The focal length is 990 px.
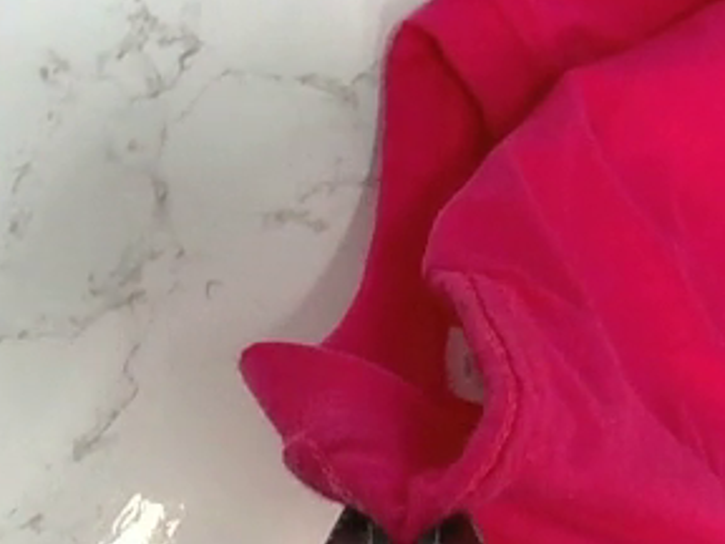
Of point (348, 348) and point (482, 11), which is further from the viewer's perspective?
point (482, 11)

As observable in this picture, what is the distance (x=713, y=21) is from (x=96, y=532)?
21.7cm

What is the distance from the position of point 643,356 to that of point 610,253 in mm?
31

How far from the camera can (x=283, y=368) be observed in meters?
0.186

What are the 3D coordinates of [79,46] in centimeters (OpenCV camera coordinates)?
(-6.1, -4.8, 22.4)

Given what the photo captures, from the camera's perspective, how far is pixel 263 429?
24.2 centimetres

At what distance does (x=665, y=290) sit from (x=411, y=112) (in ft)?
0.279

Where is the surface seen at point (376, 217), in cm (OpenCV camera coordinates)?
(0.4, -1.3, 24.9)

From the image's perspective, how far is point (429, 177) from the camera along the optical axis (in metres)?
0.254

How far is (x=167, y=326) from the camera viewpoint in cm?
23.2

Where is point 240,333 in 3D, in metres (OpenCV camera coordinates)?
(-0.029, 0.015, 0.240)

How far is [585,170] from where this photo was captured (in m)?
0.256

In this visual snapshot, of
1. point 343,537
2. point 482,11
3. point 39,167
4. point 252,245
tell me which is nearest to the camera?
point 343,537

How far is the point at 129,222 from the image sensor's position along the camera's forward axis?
22.8 centimetres

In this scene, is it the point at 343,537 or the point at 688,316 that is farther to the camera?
the point at 688,316

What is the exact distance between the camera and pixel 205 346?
9.29 inches

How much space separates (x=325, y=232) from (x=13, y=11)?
3.33 inches

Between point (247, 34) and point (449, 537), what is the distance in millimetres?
157

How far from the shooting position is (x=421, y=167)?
0.254 m

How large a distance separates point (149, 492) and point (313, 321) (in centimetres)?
5.8

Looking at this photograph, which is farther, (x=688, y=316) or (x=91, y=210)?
(x=688, y=316)

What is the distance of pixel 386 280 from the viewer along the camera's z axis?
9.52 inches

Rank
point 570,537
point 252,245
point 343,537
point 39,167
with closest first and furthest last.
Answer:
point 343,537 → point 570,537 → point 39,167 → point 252,245
